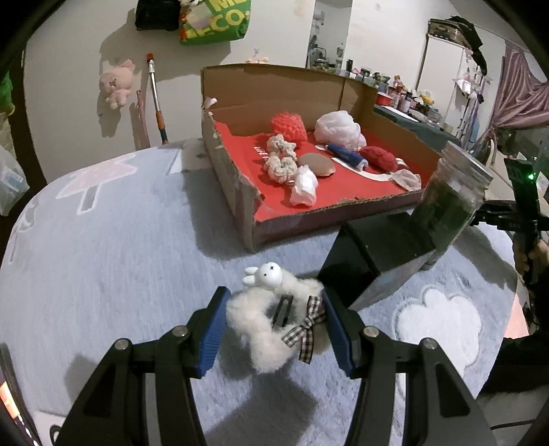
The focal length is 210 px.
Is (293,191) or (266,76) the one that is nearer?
(293,191)

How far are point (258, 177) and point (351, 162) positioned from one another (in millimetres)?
158

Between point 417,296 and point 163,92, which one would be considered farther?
point 163,92

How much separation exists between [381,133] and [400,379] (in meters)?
0.44

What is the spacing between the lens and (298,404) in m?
0.10

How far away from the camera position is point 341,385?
10.9cm

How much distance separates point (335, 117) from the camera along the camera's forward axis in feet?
1.06

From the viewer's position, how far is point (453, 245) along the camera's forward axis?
0.22 metres

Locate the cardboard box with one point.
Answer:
(226,165)

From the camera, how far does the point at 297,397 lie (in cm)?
10.4

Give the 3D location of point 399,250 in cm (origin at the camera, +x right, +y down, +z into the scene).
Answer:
(7.5, 0.7, 11.1)

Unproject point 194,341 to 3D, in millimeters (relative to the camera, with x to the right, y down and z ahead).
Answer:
(-32, 41, 72)

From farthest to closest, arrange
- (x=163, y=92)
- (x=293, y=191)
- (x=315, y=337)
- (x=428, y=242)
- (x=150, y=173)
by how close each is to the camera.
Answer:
(x=163, y=92) → (x=150, y=173) → (x=293, y=191) → (x=428, y=242) → (x=315, y=337)

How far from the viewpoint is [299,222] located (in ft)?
0.57

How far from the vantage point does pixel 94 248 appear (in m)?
0.15

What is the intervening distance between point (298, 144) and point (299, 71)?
0.504 ft

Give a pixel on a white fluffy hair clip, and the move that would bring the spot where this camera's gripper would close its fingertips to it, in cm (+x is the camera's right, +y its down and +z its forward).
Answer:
(271, 319), offset (-0.2, 0.8, -2.6)

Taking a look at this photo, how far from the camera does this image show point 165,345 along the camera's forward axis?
66mm

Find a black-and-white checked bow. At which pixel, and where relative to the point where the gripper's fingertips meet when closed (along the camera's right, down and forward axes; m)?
[307,329], offset (0.017, 0.012, -0.031)

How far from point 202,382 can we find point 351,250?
0.405ft
